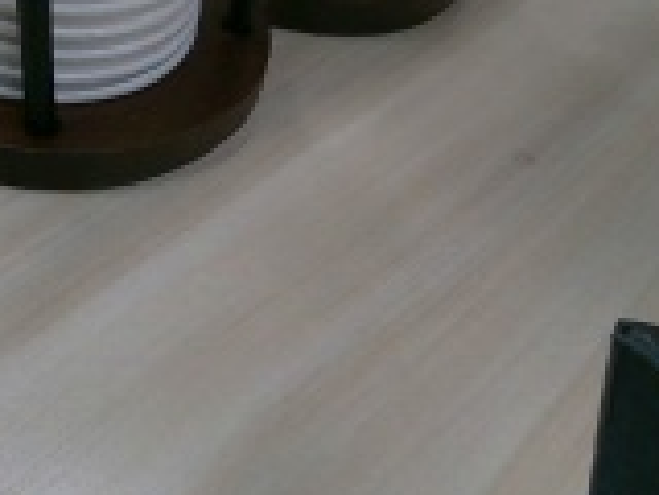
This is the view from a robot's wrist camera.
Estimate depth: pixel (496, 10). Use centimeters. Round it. I'd estimate 29 cm.
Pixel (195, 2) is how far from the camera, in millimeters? 206 mm.
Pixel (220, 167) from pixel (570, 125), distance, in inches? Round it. Just about 4 in.
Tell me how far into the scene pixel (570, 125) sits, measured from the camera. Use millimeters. 259 mm from the camera.
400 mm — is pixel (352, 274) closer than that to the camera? yep
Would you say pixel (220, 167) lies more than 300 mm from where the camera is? nope
